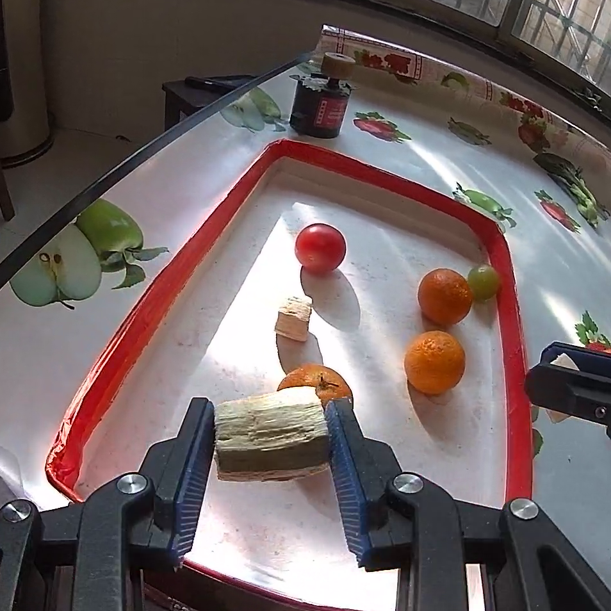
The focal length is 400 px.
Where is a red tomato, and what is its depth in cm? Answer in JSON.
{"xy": [318, 243], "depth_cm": 23.6}
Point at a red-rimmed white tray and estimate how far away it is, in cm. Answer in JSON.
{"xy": [197, 333], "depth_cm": 20.9}
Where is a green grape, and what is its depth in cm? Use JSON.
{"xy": [485, 281], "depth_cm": 25.4}
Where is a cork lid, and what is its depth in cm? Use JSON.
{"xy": [339, 67], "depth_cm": 34.1}
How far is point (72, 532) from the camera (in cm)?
6.6
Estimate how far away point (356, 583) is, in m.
0.14
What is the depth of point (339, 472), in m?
0.10
